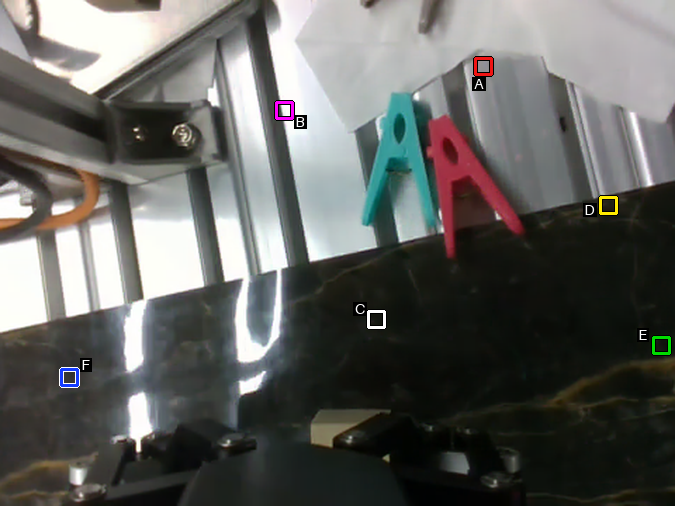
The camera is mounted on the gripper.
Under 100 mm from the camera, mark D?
no
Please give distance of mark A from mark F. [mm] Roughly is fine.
approx. 231 mm
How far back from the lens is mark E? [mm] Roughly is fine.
approx. 250 mm
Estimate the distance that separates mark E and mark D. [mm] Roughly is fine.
approx. 57 mm
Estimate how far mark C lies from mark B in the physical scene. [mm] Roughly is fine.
approx. 102 mm
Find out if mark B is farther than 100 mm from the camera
yes
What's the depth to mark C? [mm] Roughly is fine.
approx. 269 mm
